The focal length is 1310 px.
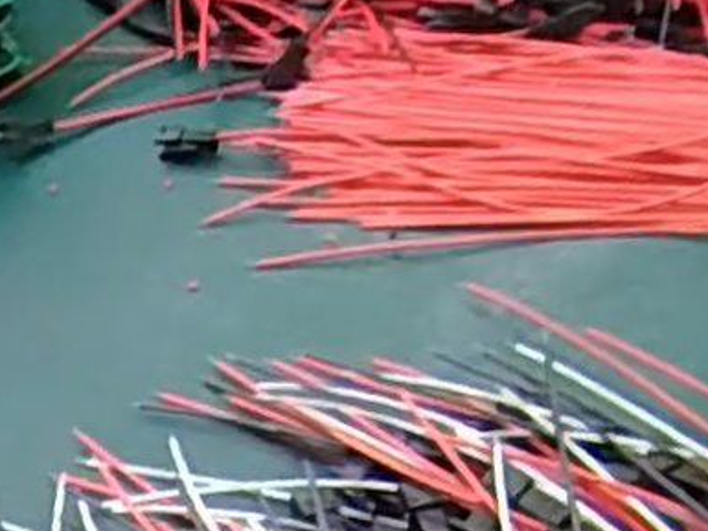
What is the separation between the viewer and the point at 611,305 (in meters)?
0.320

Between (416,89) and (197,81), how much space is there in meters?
0.078

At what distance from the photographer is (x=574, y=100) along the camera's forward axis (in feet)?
1.221

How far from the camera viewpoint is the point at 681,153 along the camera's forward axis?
349 millimetres

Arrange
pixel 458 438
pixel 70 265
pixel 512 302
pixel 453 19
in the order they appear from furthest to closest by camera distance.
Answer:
1. pixel 453 19
2. pixel 70 265
3. pixel 512 302
4. pixel 458 438

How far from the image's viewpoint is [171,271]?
34.7cm

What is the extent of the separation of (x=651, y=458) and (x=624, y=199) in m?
0.107

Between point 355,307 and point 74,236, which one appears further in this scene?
point 74,236

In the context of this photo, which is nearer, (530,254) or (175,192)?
(530,254)

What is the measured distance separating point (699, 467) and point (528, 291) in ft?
0.286

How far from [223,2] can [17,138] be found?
3.21 inches

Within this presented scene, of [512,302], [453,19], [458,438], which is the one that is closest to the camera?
[458,438]

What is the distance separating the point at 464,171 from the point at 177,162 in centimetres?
8.7

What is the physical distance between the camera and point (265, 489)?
0.275m

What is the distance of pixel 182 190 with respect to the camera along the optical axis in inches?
14.88

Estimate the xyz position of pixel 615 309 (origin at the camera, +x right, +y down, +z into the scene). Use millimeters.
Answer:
(64, 11, 319)

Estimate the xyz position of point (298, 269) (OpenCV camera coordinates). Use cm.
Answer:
(-1.4, 0.1, 34.3)

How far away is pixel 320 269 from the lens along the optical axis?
0.343m

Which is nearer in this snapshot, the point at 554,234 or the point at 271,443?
the point at 271,443

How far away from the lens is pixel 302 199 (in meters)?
0.366

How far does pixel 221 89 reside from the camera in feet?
1.388

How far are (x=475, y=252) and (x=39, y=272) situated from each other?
11.7 centimetres

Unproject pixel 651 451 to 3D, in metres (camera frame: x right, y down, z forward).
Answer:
(0.059, 0.037, 0.257)
